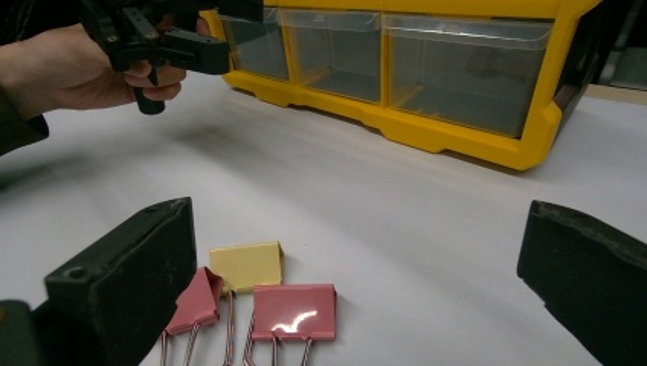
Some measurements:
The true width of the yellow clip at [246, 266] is 2.6 cm.
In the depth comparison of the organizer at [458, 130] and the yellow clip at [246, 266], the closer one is the yellow clip.
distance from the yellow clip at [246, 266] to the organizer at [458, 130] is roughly 18.9 cm
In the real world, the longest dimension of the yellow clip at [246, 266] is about 4.0 cm.
